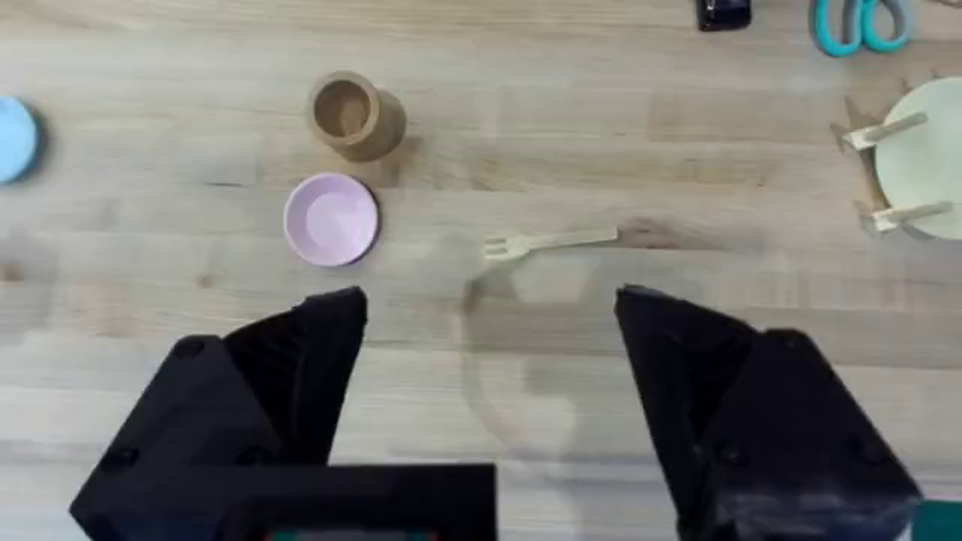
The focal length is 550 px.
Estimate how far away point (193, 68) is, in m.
0.486
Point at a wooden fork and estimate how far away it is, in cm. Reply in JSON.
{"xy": [549, 242], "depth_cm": 46.2}
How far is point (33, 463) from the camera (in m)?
0.475
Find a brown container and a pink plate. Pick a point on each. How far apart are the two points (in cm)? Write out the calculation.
Brown container: pixel (356, 116), depth ~ 43.9 cm
Pink plate: pixel (332, 221), depth ~ 46.9 cm
Difference in the image plane ~ 8.6 cm
Depth difference = 46.9 - 43.9 = 3.0 cm
Distance = sqrt(difference in the image plane**2 + depth difference**2) = sqrt(8.6**2 + 3.0**2) = 9.1 cm
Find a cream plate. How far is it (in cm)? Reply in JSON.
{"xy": [929, 179], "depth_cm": 40.7}
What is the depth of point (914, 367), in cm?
44.7
